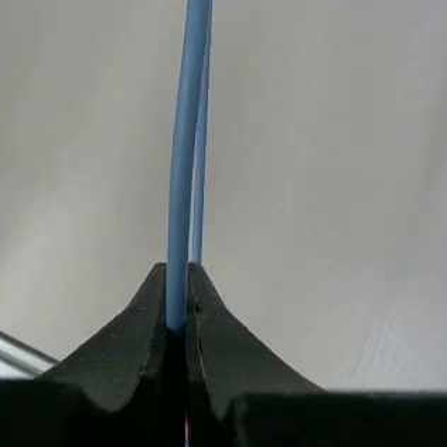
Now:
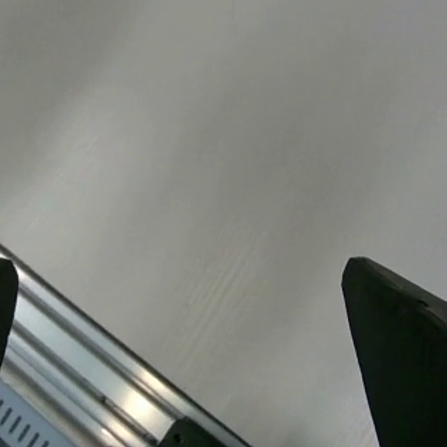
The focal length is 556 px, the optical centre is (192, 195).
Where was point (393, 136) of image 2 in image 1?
[316, 159]
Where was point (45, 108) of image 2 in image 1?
[0, 188]
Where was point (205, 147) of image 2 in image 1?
[155, 198]
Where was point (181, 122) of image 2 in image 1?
[129, 179]
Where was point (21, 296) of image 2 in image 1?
[9, 368]
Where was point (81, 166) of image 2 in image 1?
[43, 235]
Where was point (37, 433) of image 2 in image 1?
out of view
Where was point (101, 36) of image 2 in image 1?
[39, 113]
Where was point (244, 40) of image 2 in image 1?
[171, 96]
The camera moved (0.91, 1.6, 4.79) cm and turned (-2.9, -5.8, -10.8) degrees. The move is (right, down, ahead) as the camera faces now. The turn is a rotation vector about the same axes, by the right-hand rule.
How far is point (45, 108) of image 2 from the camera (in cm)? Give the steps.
Match in image 1: (0, 188)
Lens distortion: small
With the camera's turn undone = (0, 188) rotated by (2.9, 5.8, 10.8) degrees = (67, 131)
Parallax in y = 131 − 108 = 23 px
Pixels from centre = 131 − 195 = -64 px
Depth = (focal length × move down − pixels from centre × move ahead) / parallax = (556 × 1.6 − (-64) × 4.79) / 23 = (889.6 − (-306.56)) / 23 = 1196.16 / 23 = 52.0 cm
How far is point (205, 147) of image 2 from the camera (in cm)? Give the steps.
Match in image 1: (155, 198)
Lens distortion: small
With the camera's turn undone = (155, 198) rotated by (2.9, 5.8, 10.8) degrees = (214, 168)
Parallax in y = 168 − 147 = 21 px
Pixels from centre = 168 − 195 = -27 px
Depth = (focal length × move down − pixels from centre × move ahead) / parallax = (556 × 1.6 − (-27) × 4.79) / 21 = (889.6 − (-129.33)) / 21 = 1018.93 / 21 = 48.5 cm
